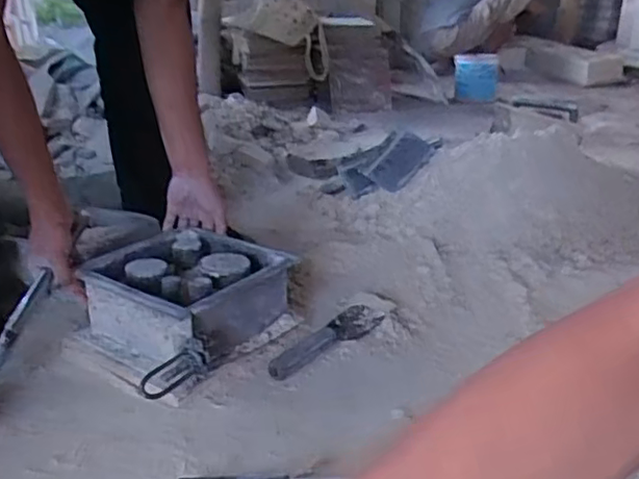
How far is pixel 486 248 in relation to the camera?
4.207 ft

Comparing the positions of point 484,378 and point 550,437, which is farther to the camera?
point 484,378

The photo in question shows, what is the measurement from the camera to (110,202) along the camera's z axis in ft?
4.500

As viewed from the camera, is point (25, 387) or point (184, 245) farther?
point (184, 245)

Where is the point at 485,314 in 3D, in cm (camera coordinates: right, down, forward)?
(27.5, 12.5, 107.2)

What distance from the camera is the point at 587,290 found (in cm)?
118.6

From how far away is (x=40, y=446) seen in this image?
0.752m

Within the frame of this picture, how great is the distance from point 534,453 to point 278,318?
2.291 ft

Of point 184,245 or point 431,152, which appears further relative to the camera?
point 431,152

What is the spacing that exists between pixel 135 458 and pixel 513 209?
89.3cm

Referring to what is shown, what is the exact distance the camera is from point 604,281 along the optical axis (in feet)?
3.972

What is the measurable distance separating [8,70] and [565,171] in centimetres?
109.4

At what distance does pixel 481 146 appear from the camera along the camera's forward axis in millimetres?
1403

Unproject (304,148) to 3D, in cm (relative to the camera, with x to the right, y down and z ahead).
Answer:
(-4.4, -26.6, 188.8)

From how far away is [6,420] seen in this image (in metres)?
0.801

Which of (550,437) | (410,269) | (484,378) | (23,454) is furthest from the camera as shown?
(410,269)

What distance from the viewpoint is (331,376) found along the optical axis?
2.927ft

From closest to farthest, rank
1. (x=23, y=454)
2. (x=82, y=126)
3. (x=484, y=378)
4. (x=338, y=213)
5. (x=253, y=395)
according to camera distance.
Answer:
1. (x=484, y=378)
2. (x=23, y=454)
3. (x=253, y=395)
4. (x=338, y=213)
5. (x=82, y=126)

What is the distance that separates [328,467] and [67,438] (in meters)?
0.312

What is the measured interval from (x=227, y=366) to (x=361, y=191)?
702 millimetres

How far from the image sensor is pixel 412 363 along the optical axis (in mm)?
933

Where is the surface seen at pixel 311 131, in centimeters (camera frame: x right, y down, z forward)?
(-2.5, -34.8, 208.6)

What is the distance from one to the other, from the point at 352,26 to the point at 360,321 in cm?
182.7
